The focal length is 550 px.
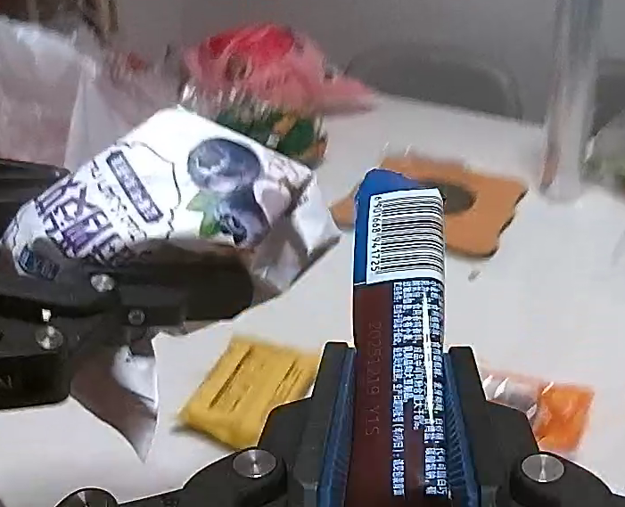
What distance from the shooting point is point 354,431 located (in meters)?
0.113

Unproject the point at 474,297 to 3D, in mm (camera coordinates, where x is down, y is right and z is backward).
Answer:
(40, 142, -469)

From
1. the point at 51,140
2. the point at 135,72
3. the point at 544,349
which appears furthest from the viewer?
the point at 135,72

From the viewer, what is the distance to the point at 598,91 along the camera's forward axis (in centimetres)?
95.5

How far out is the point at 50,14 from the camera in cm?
133.0

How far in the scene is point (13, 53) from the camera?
46.1cm

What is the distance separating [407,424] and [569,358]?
0.337 m

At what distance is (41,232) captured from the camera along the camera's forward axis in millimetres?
140

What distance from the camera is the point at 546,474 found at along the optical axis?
0.072 m

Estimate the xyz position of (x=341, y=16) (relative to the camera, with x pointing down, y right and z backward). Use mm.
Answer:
(-627, 64, -1357)

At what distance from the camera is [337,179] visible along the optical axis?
2.250 feet

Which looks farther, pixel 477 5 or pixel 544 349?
pixel 477 5

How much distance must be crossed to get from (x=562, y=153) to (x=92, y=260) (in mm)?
563

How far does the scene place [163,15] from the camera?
5.321 ft

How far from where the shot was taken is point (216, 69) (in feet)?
2.708

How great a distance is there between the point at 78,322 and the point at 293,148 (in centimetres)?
56.0

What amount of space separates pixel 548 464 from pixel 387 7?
136.9cm

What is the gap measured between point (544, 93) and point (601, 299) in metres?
0.859

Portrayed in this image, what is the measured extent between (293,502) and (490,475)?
30 mm

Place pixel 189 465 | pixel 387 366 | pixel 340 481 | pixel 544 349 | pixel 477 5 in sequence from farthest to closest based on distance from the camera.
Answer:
1. pixel 477 5
2. pixel 544 349
3. pixel 189 465
4. pixel 387 366
5. pixel 340 481

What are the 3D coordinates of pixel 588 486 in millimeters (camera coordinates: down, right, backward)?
(36, 40, -69)

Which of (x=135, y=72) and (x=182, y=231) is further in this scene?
(x=135, y=72)

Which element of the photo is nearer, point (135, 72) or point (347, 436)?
point (347, 436)
